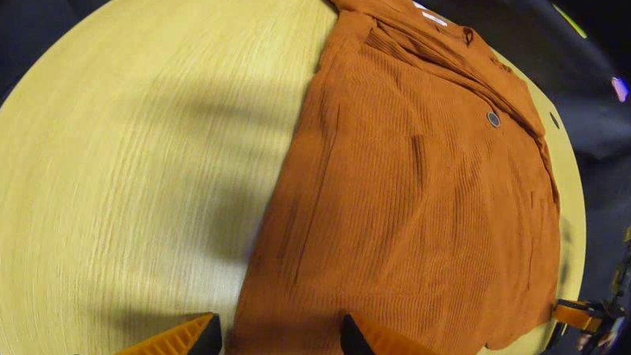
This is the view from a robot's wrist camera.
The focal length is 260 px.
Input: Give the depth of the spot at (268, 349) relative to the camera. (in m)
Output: Roughly 0.109 meters from the viewpoint.
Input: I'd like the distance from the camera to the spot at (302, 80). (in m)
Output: Somewhere near 0.170 meters.
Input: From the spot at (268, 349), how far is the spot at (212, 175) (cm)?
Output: Roughly 11.7 centimeters in a straight line.
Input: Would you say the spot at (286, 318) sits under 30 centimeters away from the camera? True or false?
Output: True
